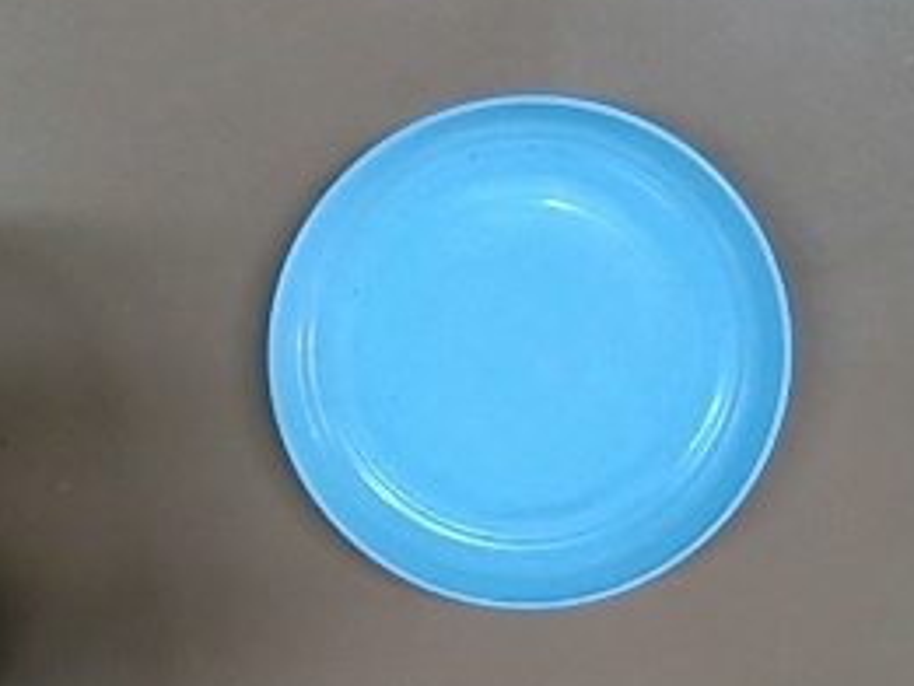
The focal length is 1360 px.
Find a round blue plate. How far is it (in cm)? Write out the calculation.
Pixel: (534, 337)
Edges: (271, 351), (789, 351)
Size in pixels = 789 - 271 = 518 px
Real size ≈ 19.8 cm
Depth = focal length · real size / size in pixels = 1360 · 19.8 / 518 = 52.0 cm
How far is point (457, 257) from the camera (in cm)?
52.5
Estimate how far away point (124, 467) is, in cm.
55.2
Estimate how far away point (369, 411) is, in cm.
53.6
